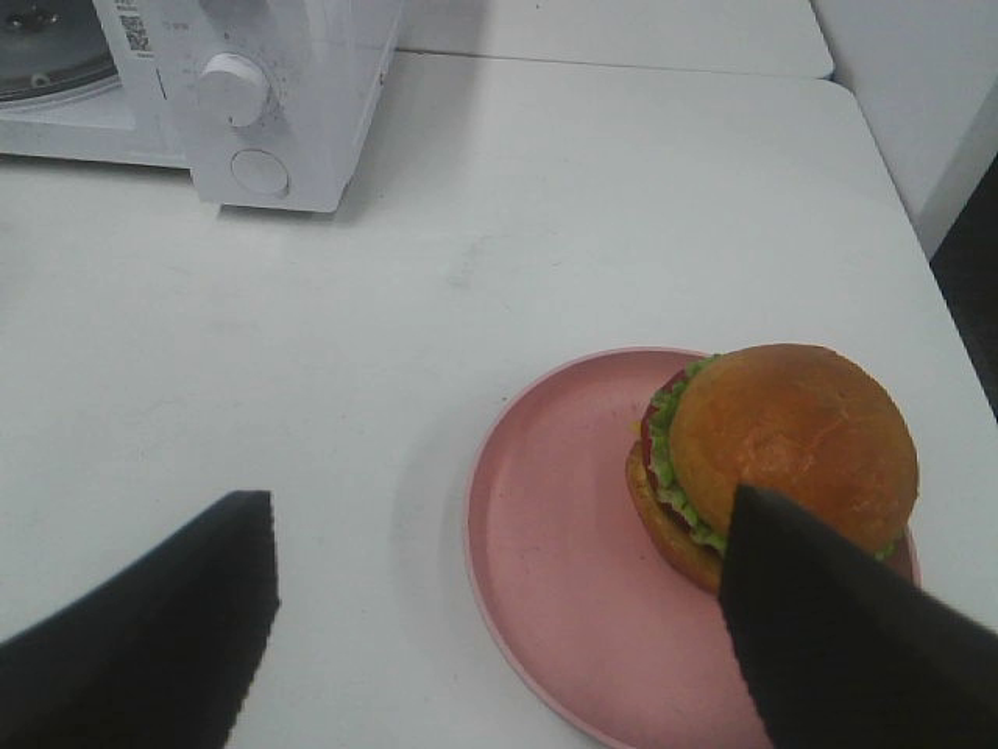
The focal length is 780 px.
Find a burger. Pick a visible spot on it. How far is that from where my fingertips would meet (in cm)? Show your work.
Where the fingertips would meet: pixel (500, 546), depth ≈ 12.0 cm
Burger: pixel (780, 443), depth ≈ 30.4 cm
Forward = object depth − fingertip depth = 30.4 − 12.0 = 18.4 cm
Right of the fingertips ≈ 10.9 cm
Down from the fingertips ≈ 0.8 cm
Distance = √(forward² + right² + down²) = √(18.4² + 10.9² + 0.8²) = 21.4 cm
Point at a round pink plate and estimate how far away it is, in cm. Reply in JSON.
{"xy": [554, 546], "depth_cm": 37.8}
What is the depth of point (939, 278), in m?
0.585
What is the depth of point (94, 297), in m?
0.488
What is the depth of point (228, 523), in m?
0.102
